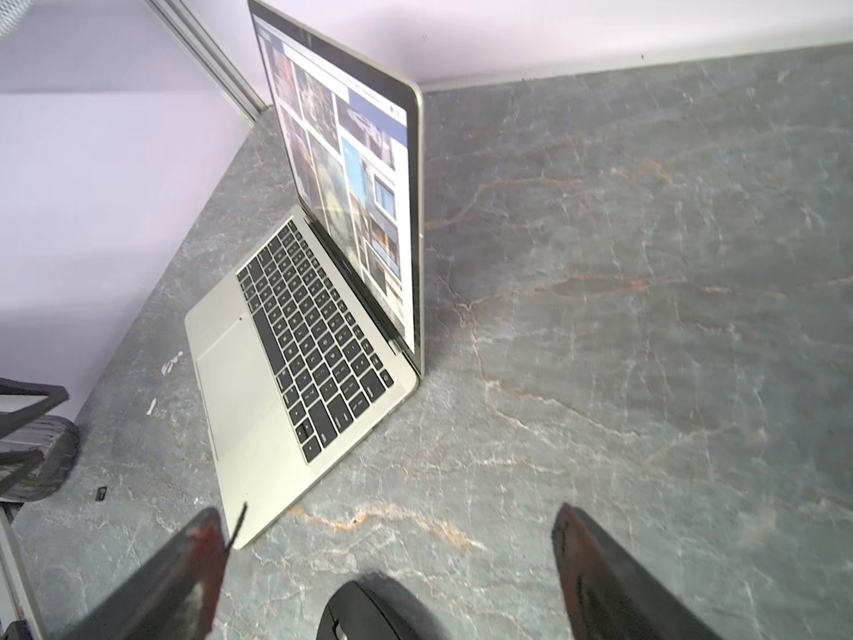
> Zoomed in at the top of this image and scrolling down, which of the laptop or the black mouse comes into view first?
1: the laptop
2: the black mouse
1
> After turning the picture upside down, would the laptop end up nearer the bottom edge than the black mouse?
1: no
2: yes
2
> After exchanging the positions of the black mouse and the laptop, would the camera see the laptop as the nearer of the two?
1: no
2: yes
2
> If a depth image from this camera shows near things brighter, would the black mouse appear darker than the laptop?
1: yes
2: no
2
